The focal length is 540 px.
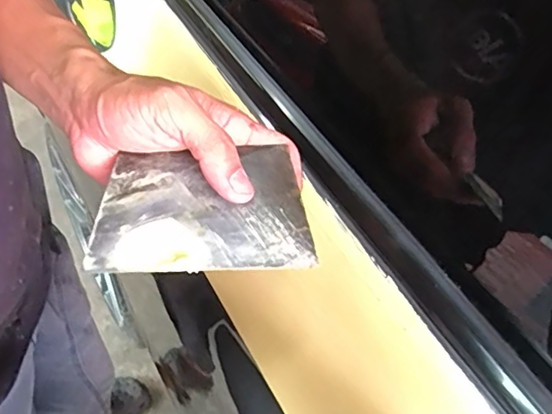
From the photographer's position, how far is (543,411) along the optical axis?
0.269 metres

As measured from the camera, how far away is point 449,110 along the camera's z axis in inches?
16.54

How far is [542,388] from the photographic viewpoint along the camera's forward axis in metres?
0.273

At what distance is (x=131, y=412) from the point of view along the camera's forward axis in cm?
124.2

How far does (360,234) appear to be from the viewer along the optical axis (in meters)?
0.350

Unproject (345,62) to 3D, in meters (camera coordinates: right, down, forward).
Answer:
(0.070, -0.146, 0.545)

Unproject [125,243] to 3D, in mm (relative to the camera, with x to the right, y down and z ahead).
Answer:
(-81, 19, 288)

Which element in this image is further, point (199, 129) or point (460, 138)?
point (460, 138)

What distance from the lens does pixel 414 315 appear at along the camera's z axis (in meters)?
0.317

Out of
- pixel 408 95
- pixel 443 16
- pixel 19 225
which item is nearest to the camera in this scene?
pixel 19 225

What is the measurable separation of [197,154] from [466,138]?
0.216 metres

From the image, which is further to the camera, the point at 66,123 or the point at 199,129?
the point at 66,123

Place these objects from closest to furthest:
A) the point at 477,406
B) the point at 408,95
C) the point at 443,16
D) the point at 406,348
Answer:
the point at 477,406
the point at 406,348
the point at 408,95
the point at 443,16

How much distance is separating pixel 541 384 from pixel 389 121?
0.276m

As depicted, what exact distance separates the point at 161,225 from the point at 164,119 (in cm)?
5.8

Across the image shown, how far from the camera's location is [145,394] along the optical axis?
4.167 ft

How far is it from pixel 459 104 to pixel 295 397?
0.838ft

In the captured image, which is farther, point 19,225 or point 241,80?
point 241,80

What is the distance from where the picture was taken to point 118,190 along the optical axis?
0.307 metres

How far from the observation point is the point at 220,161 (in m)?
0.291

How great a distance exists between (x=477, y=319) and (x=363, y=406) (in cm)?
9.9

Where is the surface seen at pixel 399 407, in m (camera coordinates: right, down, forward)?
(0.075, 0.122, 0.325)
